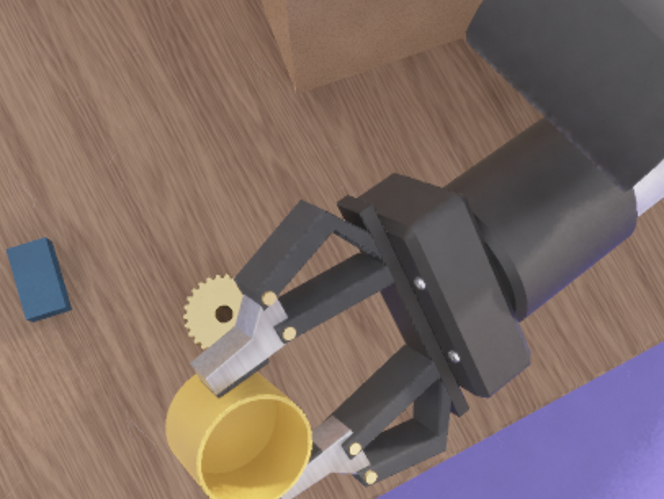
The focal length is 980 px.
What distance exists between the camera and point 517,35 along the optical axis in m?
0.289

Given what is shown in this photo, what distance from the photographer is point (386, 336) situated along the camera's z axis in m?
0.551

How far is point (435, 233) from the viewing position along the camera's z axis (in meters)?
0.330

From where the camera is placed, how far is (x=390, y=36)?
1.772 feet

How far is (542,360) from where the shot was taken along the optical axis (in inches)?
21.59

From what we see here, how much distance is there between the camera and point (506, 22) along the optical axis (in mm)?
290

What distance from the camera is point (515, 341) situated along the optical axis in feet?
1.176

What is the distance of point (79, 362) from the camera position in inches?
21.65
